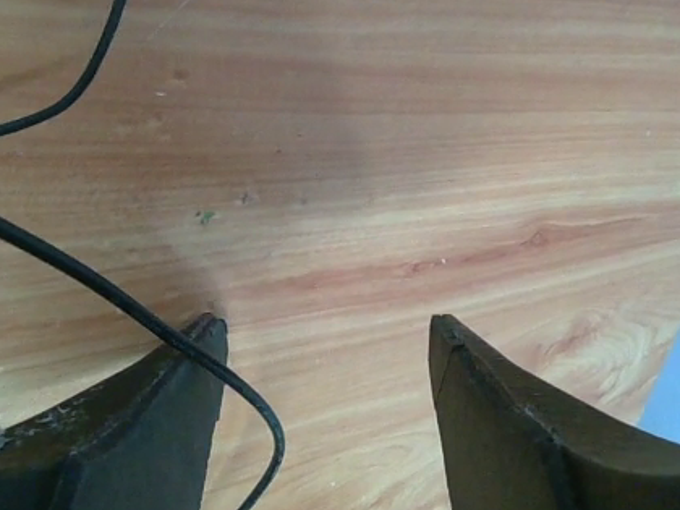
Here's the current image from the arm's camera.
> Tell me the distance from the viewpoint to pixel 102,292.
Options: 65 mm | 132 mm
132 mm
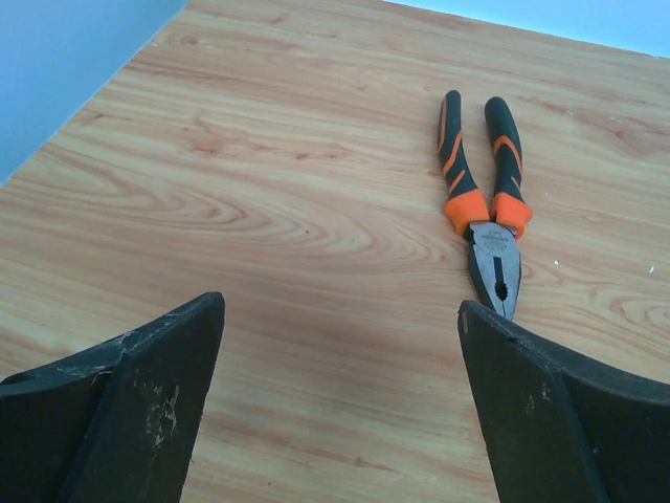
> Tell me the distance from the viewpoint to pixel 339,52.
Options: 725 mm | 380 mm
380 mm
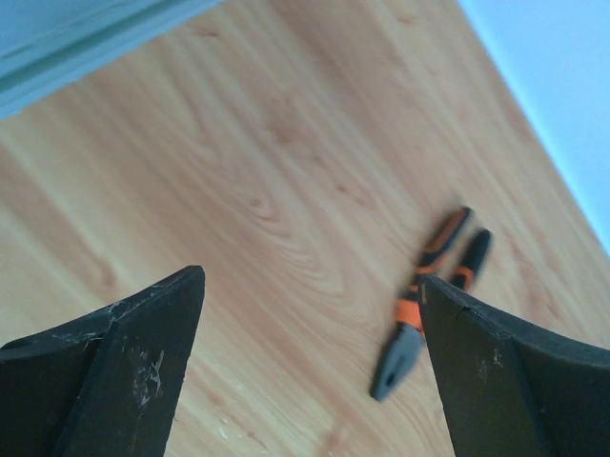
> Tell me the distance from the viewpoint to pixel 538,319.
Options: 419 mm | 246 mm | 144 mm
419 mm
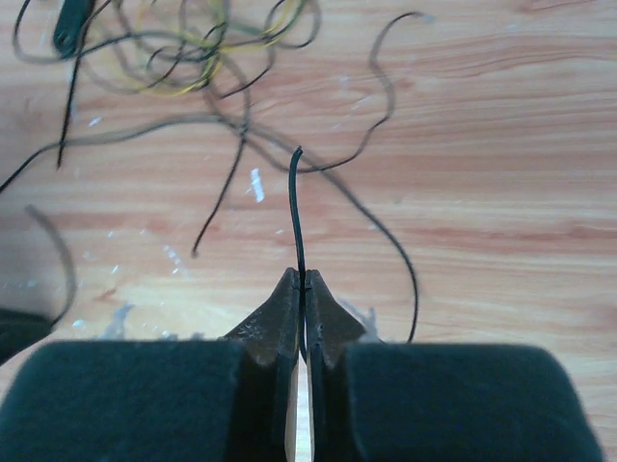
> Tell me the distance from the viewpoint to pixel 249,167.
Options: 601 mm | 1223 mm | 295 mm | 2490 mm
295 mm
